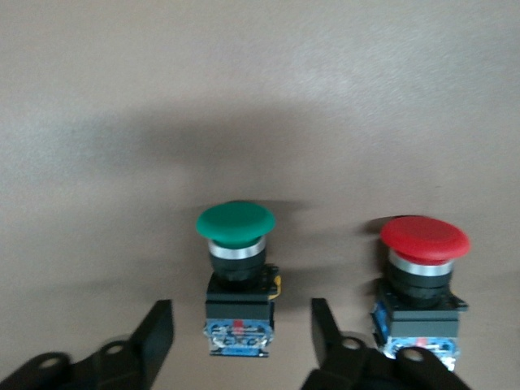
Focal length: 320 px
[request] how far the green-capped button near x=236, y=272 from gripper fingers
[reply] That's about 0.9 inches.
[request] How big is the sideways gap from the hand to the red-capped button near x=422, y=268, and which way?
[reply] 3.3 inches to the right.
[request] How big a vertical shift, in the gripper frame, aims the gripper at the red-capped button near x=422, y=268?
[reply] Shift 1.1 inches up to line up.
